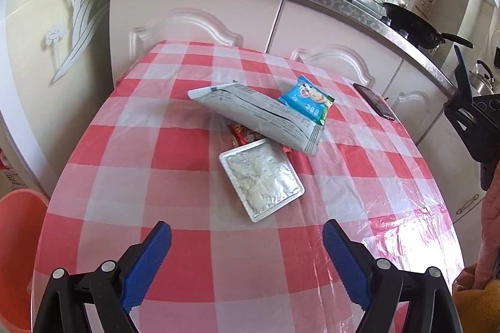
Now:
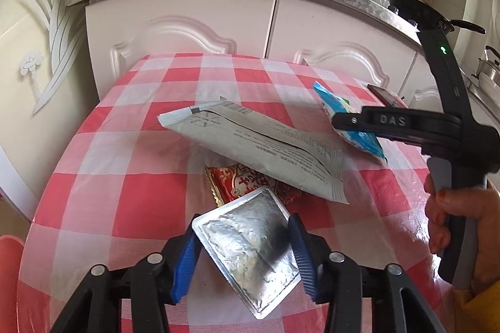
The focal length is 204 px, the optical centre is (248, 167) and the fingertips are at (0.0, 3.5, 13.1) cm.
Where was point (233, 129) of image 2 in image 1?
[240, 103]
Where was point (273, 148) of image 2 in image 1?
[266, 116]
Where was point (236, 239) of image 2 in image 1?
[246, 167]
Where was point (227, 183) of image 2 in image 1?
[241, 133]
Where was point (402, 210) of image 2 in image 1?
[370, 176]
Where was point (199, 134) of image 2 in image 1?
[216, 105]
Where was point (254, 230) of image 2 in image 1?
[258, 163]
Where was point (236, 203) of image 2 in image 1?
[249, 145]
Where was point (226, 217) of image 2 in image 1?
[241, 154]
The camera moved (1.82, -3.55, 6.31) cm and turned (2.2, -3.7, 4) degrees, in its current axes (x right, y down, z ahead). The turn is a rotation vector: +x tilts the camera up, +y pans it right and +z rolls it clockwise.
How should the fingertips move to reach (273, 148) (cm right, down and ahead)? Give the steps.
Match in image 1: (266, 116)
Lens distortion: too large to triangulate
Depth ~ 14.5 cm
Right of the camera = (x - centre x) * depth / focal length = (273 - 248) * 14.5 / 204 = 1.8 cm
Down from the camera = (y - centre y) * depth / focal length = (148 - 167) * 14.5 / 204 = -1.4 cm
Offset = (right, down, depth) - fingertips = (1.8, -1.4, 14.5) - (0.0, 3.5, 13.1) = (1.8, -4.9, 1.4) cm
Would closing now pinch that exact spot? no
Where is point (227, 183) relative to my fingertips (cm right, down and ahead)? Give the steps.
Match in image 1: (241, 133)
Lens distortion: small
Corrected for the turn = (241, 133) rotated by (-2.2, 3.7, -4) degrees = (252, 141)
Shift in y = 141 - 183 = -42 px
Pixels from centre = 141 - 167 = -26 px
Depth = (focal length * move down - pixels from centre * move ahead) / shift = (204 * (-3.55) - (-26) * 6.31) / (-42) = (-724.2 - (-164.06)) / (-42) = -560.14 / (-42) = 13.3 cm
Right of the camera = (x - centre x) * depth / focal length = (227 - 248) * 13.3 / 204 = -1.4 cm
Down from the camera = (y - centre y) * depth / focal length = (183 - 167) * 13.3 / 204 = 1.0 cm
Offset = (right, down, depth) - fingertips = (-1.4, 1.0, 13.3) - (0.0, 3.5, 13.1) = (-1.4, -2.5, 0.2) cm
Would closing now pinch that exact spot? no
